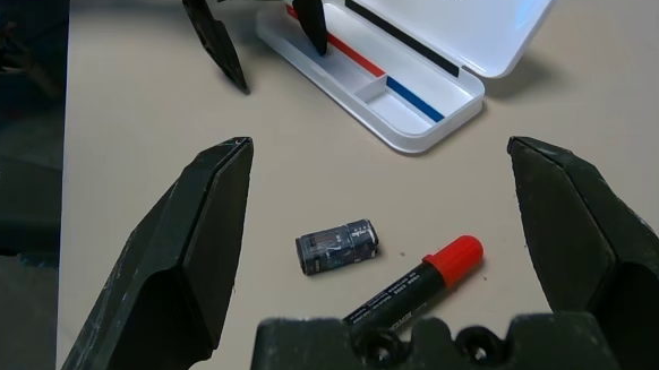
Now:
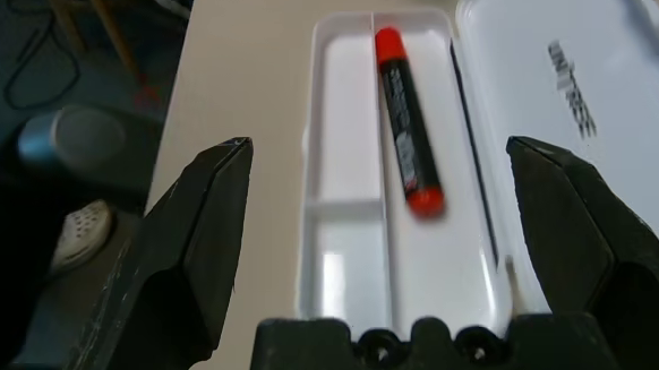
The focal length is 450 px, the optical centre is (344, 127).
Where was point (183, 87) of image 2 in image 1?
[76, 93]
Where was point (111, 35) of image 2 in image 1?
out of view
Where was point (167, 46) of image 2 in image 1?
[6, 124]
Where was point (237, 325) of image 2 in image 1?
hidden
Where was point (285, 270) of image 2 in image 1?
hidden
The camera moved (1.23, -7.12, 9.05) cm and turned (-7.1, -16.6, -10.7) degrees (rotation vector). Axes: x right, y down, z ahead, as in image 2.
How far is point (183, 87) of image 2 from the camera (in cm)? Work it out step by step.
In image 1: (76, 93)
Lens distortion: small
Corrected for the turn = (76, 93) rotated by (7.1, 16.6, 10.7) degrees = (240, 10)
Disparity in y = 10 - 87 = -77 px
Pixels from centre = 10 - 127 = -117 px
Depth = (focal length · move down - pixels from centre · move ahead) / disparity = (450 · (-7.12) - (-117) · 9.05) / (-77) = (-3204 - (-1058.85)) / (-77) = -2145.15 / (-77) = 27.9 cm
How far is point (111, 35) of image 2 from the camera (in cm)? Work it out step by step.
In image 1: out of view, so can't triangulate
Estimated depth ≈ 121.4 cm
